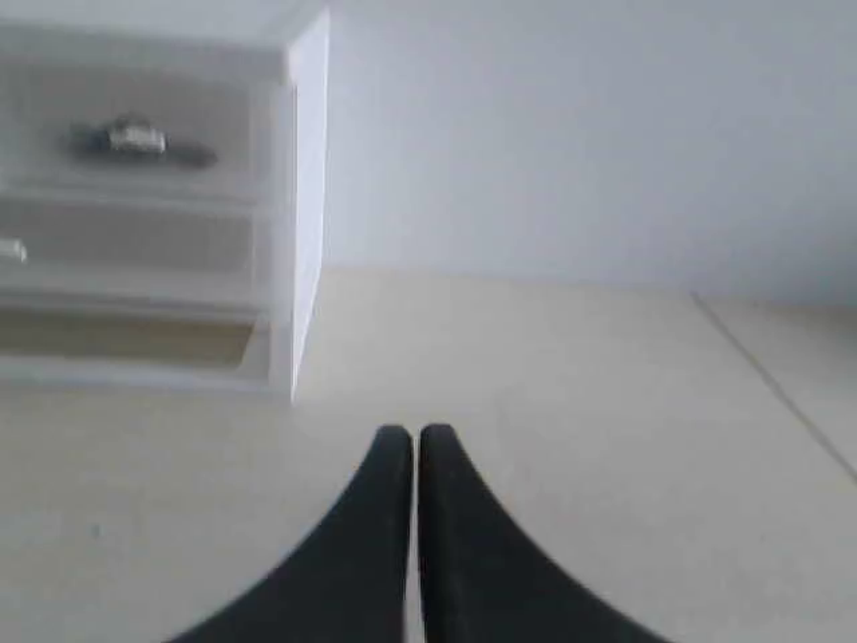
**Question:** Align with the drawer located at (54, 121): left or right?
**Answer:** left

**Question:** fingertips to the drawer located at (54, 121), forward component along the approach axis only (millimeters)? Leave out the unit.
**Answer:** 298

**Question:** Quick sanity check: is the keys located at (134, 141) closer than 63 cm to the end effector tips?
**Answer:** Yep.

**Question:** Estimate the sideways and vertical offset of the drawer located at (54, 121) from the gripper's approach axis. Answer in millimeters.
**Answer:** 212 left / 31 up

